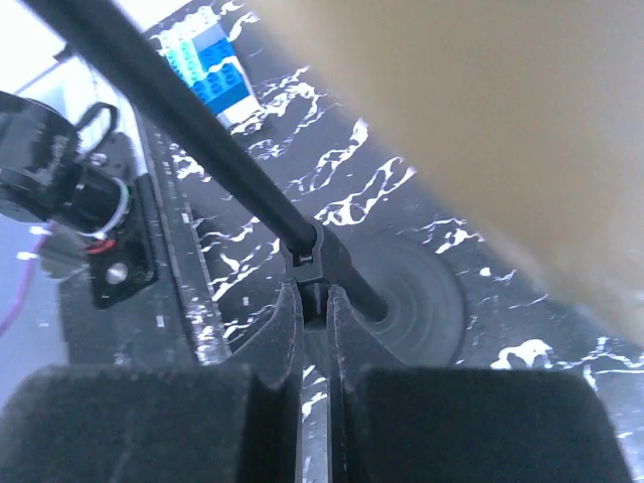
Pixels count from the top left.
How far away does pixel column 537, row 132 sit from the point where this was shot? 0.288 meters from the camera.
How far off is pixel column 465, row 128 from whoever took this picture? Maybe 0.308 meters.
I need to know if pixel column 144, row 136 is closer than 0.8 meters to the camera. yes
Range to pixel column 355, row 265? Depth: 0.298 meters.
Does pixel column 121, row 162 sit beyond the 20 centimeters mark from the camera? yes
